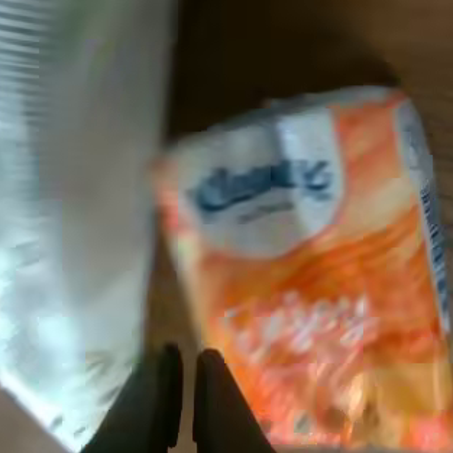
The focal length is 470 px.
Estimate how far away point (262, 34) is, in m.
0.110
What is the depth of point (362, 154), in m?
0.090
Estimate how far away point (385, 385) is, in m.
0.099
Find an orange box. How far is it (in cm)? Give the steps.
Location: (295, 190)
Edges: (190, 300), (443, 265)
Apparent size = √((443 - 190)² + (300 - 265)²) = 255 px
Actual size ≈ 5.3 cm
Distance = focal length · actual size / apparent size = 470 · 5.3 / 255 = 9.8 cm
